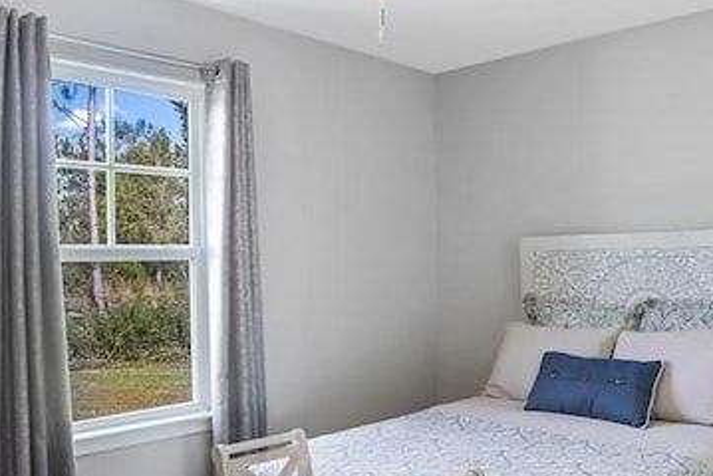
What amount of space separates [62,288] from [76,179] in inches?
20.5

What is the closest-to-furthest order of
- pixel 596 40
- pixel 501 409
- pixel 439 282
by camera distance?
1. pixel 501 409
2. pixel 596 40
3. pixel 439 282

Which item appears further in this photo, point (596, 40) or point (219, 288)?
point (596, 40)

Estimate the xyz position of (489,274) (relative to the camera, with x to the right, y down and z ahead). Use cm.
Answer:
(83, 23, 457)

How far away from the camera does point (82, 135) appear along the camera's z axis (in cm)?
330

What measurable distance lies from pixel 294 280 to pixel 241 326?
0.56 m

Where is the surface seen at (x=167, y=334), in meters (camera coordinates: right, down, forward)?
(-0.89, 0.46, 3.54)

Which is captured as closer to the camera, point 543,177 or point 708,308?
point 708,308

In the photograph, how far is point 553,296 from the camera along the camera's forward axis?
4123 mm

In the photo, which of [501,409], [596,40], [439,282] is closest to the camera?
[501,409]

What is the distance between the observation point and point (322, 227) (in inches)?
162

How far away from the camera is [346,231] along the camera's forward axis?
4247 millimetres

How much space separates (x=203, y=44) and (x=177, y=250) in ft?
3.25

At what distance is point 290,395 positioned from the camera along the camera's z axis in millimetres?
3878

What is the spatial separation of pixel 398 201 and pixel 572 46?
134cm

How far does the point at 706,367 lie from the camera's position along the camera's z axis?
304cm

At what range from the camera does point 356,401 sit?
13.9 ft

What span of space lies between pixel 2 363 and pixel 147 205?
1.01 meters

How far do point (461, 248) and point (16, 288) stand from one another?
275cm

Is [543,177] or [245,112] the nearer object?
[245,112]

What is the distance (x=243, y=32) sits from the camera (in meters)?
3.78

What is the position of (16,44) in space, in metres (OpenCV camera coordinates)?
(-1.27, -0.72, 2.88)

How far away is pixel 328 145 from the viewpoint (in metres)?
4.16
